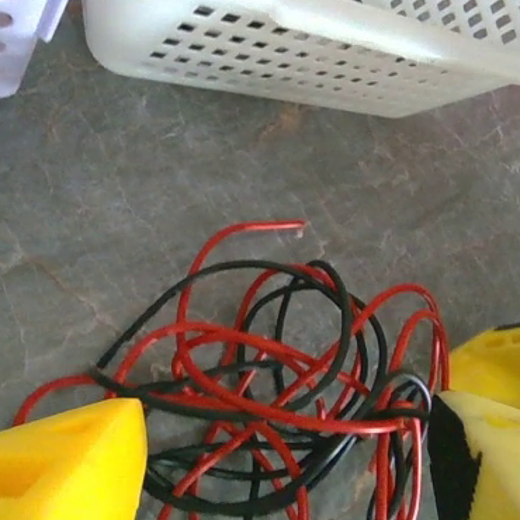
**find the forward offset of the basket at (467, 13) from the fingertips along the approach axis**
0.276m

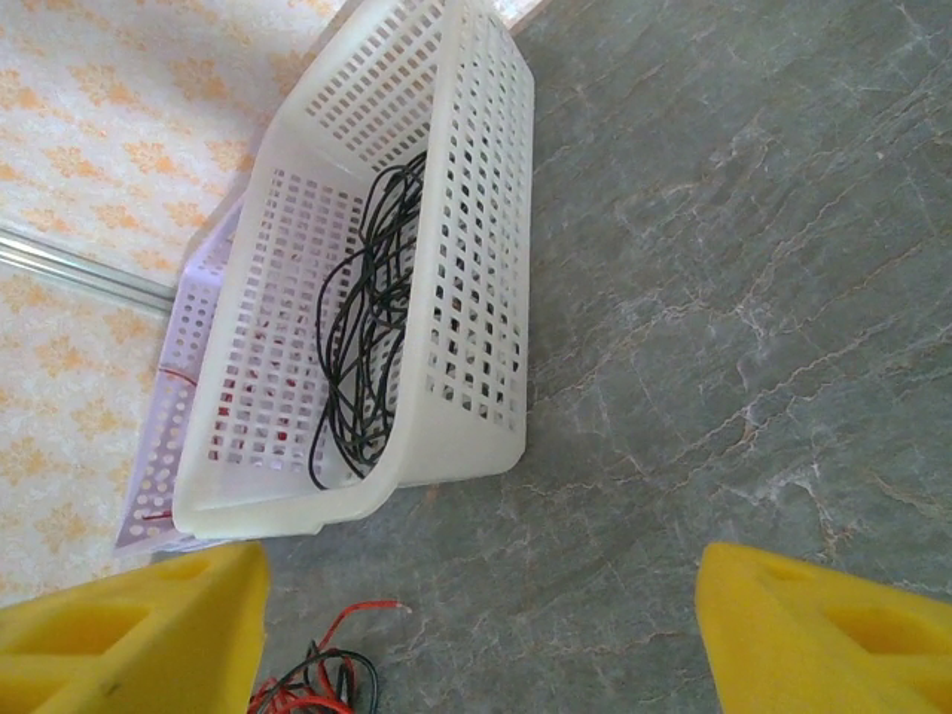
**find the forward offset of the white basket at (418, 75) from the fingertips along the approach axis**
0.403m

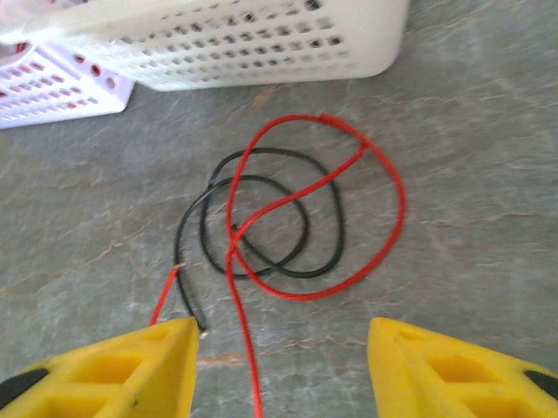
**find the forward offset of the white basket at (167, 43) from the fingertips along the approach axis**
0.138m

